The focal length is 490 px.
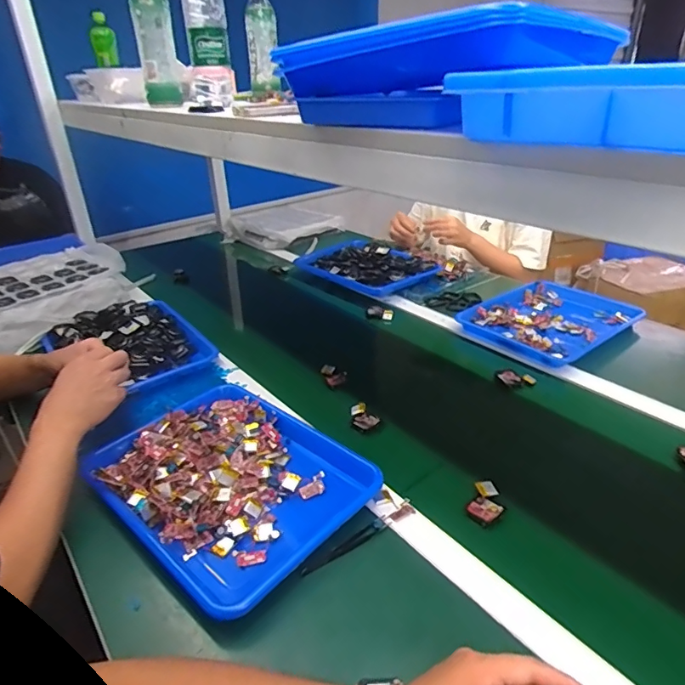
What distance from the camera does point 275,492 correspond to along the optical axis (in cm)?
60.2

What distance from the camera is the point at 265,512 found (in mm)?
576

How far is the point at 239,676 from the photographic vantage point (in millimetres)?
377

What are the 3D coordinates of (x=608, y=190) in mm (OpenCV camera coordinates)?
(175, -100, 325)

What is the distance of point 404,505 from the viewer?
0.590 m

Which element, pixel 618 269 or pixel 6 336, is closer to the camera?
pixel 6 336

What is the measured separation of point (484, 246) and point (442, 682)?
3.471 ft

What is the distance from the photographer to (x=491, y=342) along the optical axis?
3.035 ft

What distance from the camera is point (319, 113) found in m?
0.487

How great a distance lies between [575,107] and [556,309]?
2.610ft

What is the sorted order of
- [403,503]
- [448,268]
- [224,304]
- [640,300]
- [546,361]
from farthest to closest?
[640,300]
[224,304]
[448,268]
[546,361]
[403,503]

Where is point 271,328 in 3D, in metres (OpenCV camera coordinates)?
(-0.232, -0.046, 1.618)

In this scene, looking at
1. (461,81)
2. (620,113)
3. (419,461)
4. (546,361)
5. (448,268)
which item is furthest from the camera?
(448,268)

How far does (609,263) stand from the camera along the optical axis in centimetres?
235.8

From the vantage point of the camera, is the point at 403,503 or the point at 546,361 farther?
the point at 546,361

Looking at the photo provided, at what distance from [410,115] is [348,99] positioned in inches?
2.28

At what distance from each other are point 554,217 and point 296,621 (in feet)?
1.422

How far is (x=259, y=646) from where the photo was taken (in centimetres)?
46.7

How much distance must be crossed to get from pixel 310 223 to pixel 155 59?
73.1 centimetres

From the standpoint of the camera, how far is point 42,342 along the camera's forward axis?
95.7cm

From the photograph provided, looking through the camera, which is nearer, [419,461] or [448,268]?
[419,461]

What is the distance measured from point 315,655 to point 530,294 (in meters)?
0.851

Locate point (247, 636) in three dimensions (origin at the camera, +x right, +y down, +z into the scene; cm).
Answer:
(-9.1, 28.1, 47.3)
